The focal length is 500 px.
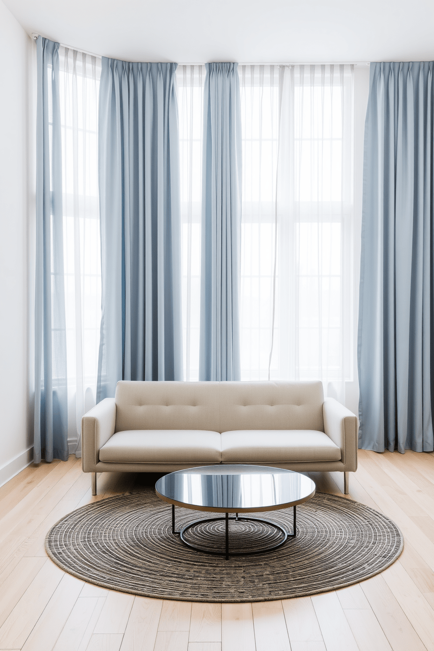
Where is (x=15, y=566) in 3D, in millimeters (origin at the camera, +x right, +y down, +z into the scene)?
(-889, 1067, 2217)

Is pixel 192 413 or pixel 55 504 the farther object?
pixel 192 413

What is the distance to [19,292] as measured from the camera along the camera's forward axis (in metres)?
3.72

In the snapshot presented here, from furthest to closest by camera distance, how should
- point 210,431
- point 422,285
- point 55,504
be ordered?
1. point 422,285
2. point 210,431
3. point 55,504

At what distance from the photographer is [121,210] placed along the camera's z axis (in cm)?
408

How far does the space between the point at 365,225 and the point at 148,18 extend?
227 centimetres

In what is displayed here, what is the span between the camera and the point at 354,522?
2697mm

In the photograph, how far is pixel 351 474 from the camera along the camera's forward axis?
3559 millimetres

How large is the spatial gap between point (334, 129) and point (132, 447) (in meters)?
3.07

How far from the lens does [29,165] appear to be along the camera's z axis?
3.87m

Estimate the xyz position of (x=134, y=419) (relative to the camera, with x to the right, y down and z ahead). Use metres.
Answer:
(-0.58, 0.67, 3.54)

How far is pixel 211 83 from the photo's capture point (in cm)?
412

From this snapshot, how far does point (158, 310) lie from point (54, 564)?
7.32ft

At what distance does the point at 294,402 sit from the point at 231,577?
5.37ft

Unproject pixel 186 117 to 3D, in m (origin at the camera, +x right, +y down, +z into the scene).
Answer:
(-0.25, -1.74, 4.20)

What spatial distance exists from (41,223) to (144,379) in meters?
1.46

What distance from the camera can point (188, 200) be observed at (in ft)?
13.8

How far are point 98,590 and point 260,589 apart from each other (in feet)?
2.16

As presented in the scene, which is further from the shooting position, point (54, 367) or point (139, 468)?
point (54, 367)

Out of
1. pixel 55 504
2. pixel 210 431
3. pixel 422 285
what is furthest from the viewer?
pixel 422 285

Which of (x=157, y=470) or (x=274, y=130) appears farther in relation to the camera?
(x=274, y=130)

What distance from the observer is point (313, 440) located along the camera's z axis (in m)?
3.16

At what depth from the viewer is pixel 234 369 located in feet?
13.7
